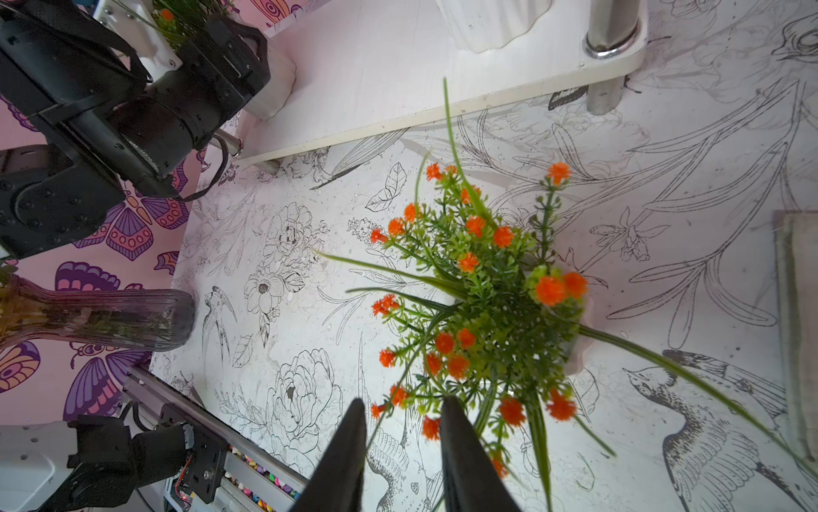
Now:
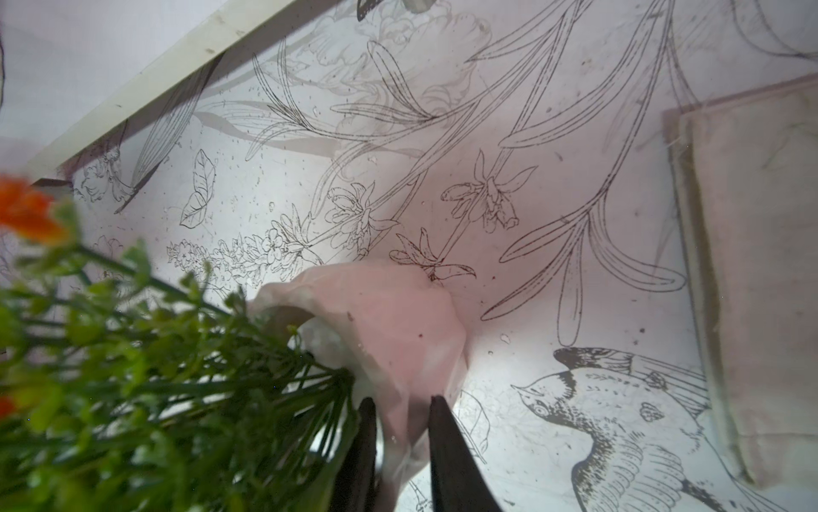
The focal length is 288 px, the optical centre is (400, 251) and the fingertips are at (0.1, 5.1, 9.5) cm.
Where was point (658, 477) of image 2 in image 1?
[737, 457]
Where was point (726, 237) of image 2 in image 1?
[810, 294]
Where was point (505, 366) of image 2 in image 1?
[620, 353]
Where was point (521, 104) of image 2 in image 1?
[665, 185]
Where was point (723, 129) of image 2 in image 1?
[815, 228]
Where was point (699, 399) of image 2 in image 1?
[778, 404]
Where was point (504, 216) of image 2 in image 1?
[639, 252]
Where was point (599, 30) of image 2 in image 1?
[731, 153]
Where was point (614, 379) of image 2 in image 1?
[709, 378]
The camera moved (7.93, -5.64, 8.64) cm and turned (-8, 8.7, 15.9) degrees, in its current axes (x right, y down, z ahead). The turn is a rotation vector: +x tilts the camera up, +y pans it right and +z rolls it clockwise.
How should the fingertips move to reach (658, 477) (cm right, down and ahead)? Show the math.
Same point in image 1: (737, 457)
Lens distortion: small
With the camera's turn undone = (737, 457) rotated by (8, -8.7, -15.9) degrees = (662, 305)
Parallax in y = 305 - 477 = -172 px
Pixels from centre = 305 - 251 = 54 px
Depth = (focal length * move down - pixels from centre * move ahead) / parallax = (288 * (-5.64) - 54 * 8.64) / (-172) = (-1624.32 - 466.56) / (-172) = -2090.88 / (-172) = 12.2 cm
Right of the camera: about 11.0 cm
Down from the camera: about 9.0 cm
Offset = (right, down, depth) - fingertips = (11.0, 9.0, 12.2) - (0.1, 5.1, 9.5) = (10.9, 3.9, 2.7) cm
Would closing now pinch that exact spot? no
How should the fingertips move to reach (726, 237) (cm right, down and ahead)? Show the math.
Same point in image 1: (810, 294)
Lens distortion: small
With the camera's turn undone = (810, 294) rotated by (8, -8.7, -15.9) degrees = (697, 160)
Parallax in y = 160 - 237 = -77 px
Pixels from centre = 160 - 251 = -91 px
Depth = (focal length * move down - pixels from centre * move ahead) / parallax = (288 * (-5.64) - (-91) * 8.64) / (-77) = (-1624.32 - (-786.24)) / (-77) = -838.08 / (-77) = 10.9 cm
Right of the camera = (x - centre x) * depth / focal length = (726 - 400) * 10.9 / 288 = 12.3 cm
Down from the camera = (y - centre y) * depth / focal length = (237 - 251) * 10.9 / 288 = -0.5 cm
Offset = (right, down, depth) - fingertips = (12.3, -0.5, 10.9) - (0.1, 5.1, 9.5) = (12.2, -5.6, 1.4) cm
Would closing now pinch that exact spot? no
